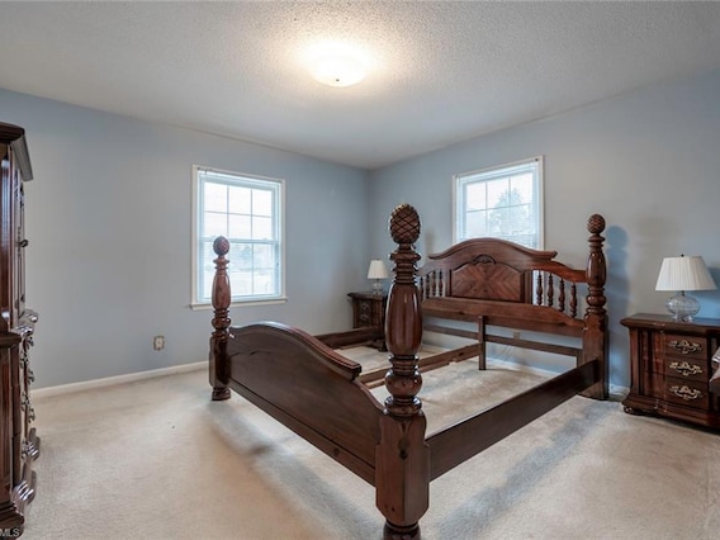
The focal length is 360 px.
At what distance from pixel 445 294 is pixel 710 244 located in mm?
2241

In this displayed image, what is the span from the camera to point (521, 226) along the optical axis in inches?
146

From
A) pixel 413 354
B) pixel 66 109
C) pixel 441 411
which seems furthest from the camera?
pixel 66 109

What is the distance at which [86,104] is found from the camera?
3.24m

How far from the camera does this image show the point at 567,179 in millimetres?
3344

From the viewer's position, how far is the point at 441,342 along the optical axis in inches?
176

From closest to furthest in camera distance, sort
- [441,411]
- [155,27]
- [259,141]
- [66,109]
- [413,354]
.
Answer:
1. [413,354]
2. [155,27]
3. [441,411]
4. [66,109]
5. [259,141]

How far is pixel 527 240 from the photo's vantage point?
3666 millimetres

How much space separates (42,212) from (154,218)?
2.67 ft

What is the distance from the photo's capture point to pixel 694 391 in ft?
7.55

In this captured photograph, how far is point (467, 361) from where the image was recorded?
406 cm

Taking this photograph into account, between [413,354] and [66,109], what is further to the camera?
[66,109]

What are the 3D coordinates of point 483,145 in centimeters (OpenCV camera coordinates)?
(137, -138, 398)

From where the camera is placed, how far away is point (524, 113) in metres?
3.36

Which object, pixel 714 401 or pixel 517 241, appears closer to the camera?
pixel 714 401

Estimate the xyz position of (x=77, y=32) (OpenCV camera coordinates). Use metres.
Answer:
(-1.68, -1.42, 2.23)

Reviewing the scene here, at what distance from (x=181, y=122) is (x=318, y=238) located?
2.01 meters

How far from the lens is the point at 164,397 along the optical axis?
304 cm

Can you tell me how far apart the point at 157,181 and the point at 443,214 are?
3106mm

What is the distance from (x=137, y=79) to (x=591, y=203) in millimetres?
3856

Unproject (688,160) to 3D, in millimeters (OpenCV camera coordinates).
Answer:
(2505, -833, 2690)

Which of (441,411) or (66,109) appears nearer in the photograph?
(441,411)

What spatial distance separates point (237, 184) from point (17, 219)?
2.58 meters
